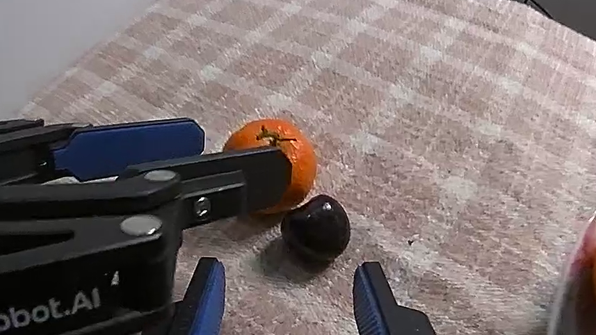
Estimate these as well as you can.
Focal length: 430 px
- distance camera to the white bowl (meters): 0.10
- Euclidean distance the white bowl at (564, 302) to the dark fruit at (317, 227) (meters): 0.09
